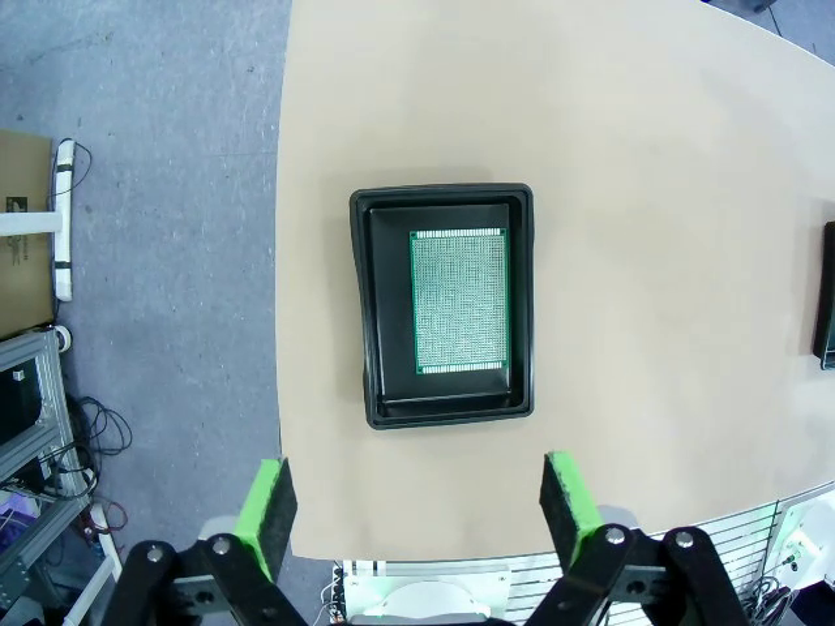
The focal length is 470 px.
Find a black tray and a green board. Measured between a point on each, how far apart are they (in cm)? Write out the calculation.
Black tray: at (405, 397), depth ≈ 40.0 cm
Green board: at (459, 266), depth ≈ 38.1 cm
Difference in the image plane ≈ 11.9 cm
Depth difference = 40.0 - 38.1 = 1.9 cm
Distance = sqrt(difference in the image plane^2 + depth difference^2) = sqrt(11.9^2 + 1.9^2) = 12.1 cm
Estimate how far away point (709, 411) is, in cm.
43.5
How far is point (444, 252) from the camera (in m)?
0.378
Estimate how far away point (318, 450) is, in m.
0.407
